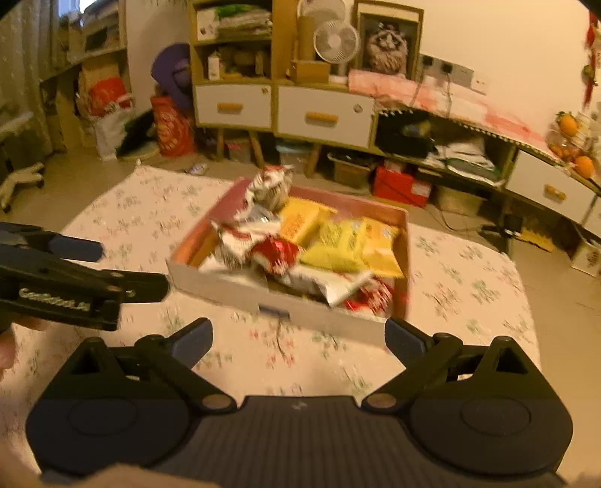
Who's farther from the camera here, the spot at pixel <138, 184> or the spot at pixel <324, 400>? The spot at pixel <138, 184>.
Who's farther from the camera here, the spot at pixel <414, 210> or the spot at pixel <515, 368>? The spot at pixel <414, 210>.
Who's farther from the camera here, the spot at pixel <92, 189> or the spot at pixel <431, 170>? The spot at pixel <92, 189>.
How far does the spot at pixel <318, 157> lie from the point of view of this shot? 1105 mm.
